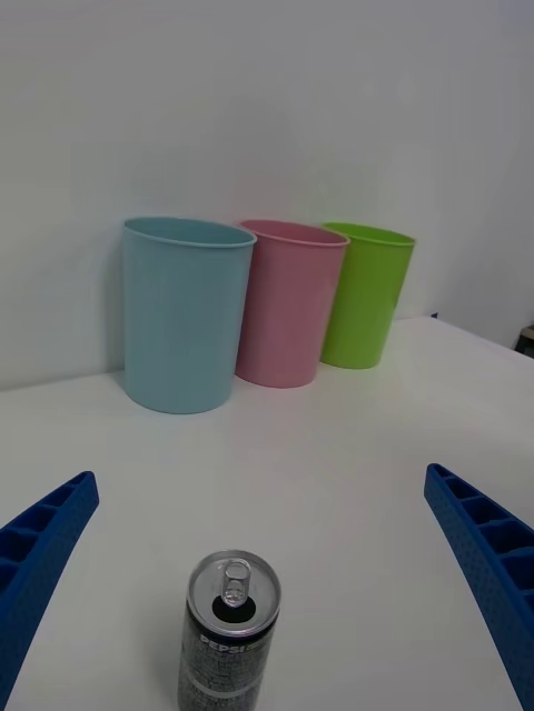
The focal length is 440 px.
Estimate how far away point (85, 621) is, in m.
0.308
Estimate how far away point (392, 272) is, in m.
0.690
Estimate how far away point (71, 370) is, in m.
0.604
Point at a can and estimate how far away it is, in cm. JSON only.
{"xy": [230, 630], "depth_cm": 22.0}
